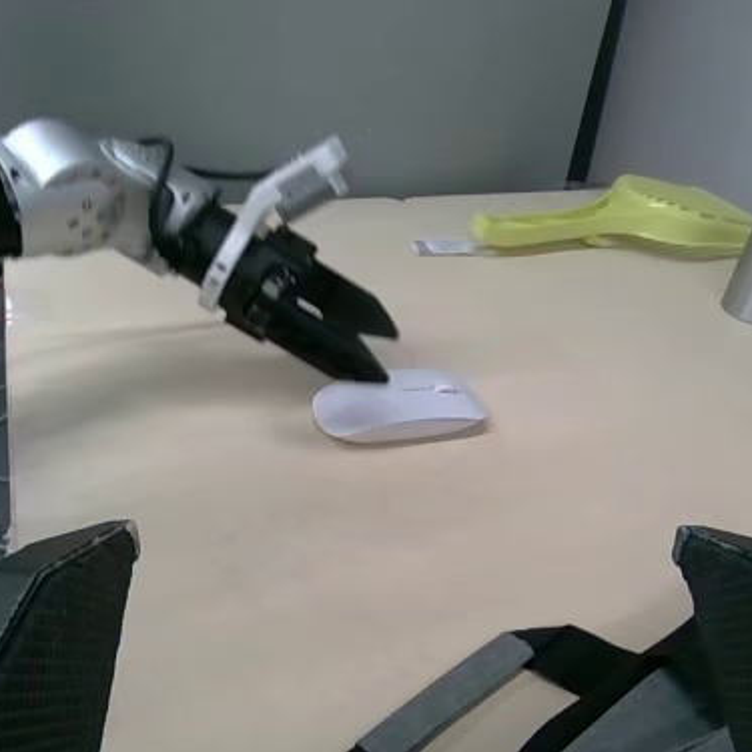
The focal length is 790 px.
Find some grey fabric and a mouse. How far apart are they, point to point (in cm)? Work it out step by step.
Grey fabric: at (480, 676), depth ~ 32.8 cm
Mouse: at (422, 406), depth ~ 47.9 cm
Gap across the image ~ 12.7 cm
Depth gap = 47.9 - 32.8 = 15.1 cm
Total distance = sqrt(gap across the image**2 + depth gap**2) = sqrt(12.7**2 + 15.1**2) = 19.7 cm
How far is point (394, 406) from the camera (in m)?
0.476
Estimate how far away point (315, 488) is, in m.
0.418
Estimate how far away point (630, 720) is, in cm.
28.7
